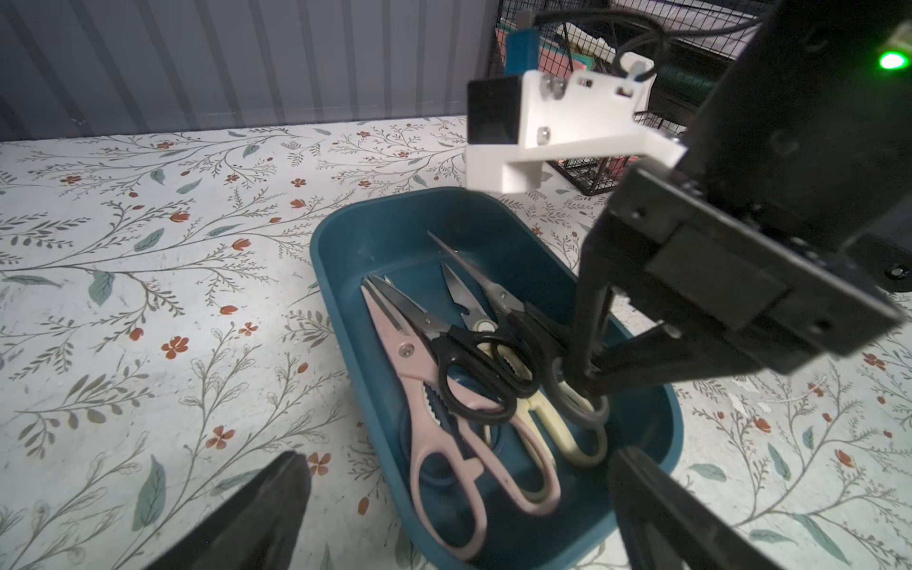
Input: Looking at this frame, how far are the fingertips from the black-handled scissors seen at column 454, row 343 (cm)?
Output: 13.2 cm from the fingertips.
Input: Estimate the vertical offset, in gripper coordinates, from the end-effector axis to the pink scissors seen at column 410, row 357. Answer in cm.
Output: Move 5.7 cm down.
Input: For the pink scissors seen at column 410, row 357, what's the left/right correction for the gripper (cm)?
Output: I'd say 3.2 cm left.
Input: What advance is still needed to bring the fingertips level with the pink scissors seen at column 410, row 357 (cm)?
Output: Approximately 11.7 cm.
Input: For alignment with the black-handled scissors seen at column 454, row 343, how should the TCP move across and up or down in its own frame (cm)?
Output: Move 0.1 cm left and 4.9 cm down.
